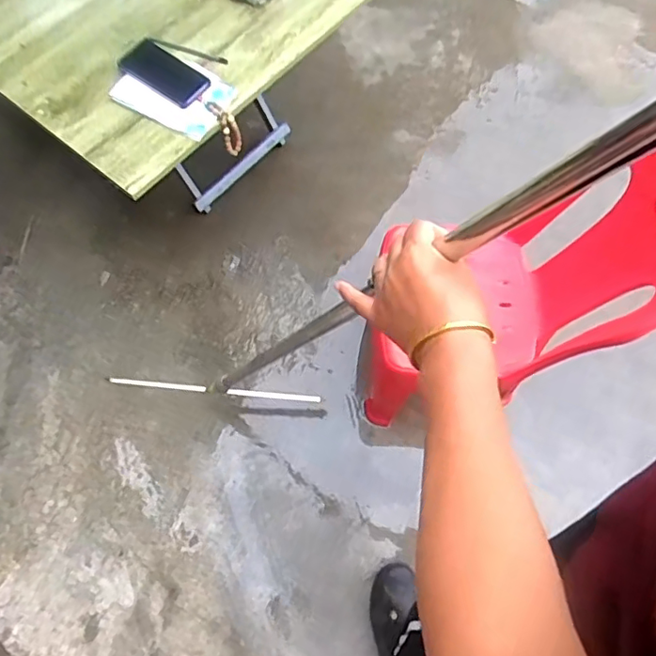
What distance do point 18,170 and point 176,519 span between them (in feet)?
3.461

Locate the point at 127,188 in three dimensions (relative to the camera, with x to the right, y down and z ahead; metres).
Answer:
(-0.336, -0.234, 0.949)

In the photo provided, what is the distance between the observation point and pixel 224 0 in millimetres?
1161

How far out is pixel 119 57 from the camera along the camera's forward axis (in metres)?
1.051

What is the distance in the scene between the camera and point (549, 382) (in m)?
1.344

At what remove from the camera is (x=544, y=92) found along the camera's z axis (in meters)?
1.843

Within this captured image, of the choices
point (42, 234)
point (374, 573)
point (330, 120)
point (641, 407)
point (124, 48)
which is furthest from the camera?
point (330, 120)

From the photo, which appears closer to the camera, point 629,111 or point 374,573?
point 374,573

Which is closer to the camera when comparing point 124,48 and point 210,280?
point 124,48

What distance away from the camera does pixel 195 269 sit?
148.9cm

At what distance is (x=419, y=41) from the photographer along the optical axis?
6.519ft

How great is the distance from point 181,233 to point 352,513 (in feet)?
2.782

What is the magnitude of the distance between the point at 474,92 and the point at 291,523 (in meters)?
1.401

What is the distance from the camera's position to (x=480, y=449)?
14.01 inches

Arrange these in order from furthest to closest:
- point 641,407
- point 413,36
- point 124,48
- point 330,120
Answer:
point 413,36 > point 330,120 > point 641,407 > point 124,48

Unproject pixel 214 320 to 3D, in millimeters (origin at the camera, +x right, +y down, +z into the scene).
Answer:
(-286, -20, 1432)

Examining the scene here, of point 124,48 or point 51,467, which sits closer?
point 124,48

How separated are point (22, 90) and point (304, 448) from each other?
0.917 metres

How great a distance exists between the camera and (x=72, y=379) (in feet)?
4.409

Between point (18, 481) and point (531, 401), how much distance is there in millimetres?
1166

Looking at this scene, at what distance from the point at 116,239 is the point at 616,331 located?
4.082 ft

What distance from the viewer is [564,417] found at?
130.6 cm

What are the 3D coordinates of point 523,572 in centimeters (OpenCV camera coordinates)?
(10.5, 13.2, 30.5)
